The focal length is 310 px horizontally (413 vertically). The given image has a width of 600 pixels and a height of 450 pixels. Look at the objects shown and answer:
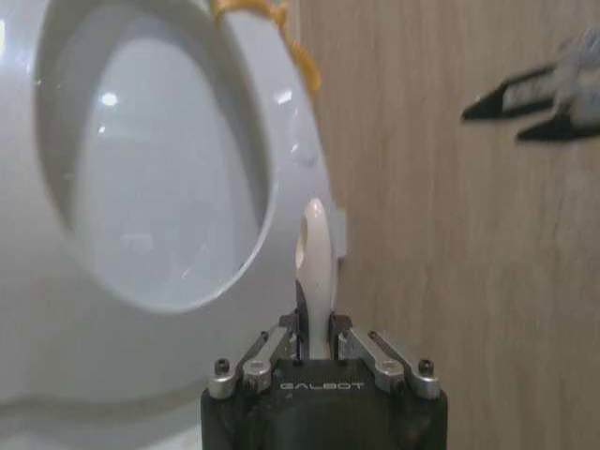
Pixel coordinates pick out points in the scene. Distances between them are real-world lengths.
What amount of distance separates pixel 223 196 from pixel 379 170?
1.271ft

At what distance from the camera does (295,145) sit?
33.3 centimetres

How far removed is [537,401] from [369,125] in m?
0.469

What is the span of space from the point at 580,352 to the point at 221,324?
18.31 inches

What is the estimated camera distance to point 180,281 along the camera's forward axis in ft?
1.046

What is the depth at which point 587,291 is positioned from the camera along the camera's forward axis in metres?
0.392

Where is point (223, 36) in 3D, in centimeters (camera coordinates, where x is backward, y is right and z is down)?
(-35.7, -8.9, -17.0)

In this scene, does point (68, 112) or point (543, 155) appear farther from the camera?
point (543, 155)

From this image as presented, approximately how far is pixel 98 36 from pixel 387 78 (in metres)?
0.514

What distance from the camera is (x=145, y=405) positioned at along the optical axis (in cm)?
28.2

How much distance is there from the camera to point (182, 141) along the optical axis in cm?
35.3

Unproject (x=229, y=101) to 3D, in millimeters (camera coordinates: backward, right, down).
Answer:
(-379, -87, -118)

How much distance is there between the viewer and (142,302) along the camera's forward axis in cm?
24.7

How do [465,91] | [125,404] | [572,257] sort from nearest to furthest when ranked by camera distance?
[125,404], [572,257], [465,91]

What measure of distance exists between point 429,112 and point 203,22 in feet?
1.343

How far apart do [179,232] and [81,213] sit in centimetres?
8.9

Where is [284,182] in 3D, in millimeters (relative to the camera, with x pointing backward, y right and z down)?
(-317, -15, -36)

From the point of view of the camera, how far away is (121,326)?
240 mm

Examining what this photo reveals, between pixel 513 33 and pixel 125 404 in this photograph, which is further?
pixel 513 33

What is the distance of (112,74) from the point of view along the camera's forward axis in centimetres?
31.9

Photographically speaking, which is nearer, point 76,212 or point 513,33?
point 76,212

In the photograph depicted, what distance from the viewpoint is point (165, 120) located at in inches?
13.57

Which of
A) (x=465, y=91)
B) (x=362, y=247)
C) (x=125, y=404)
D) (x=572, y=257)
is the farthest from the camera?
(x=362, y=247)
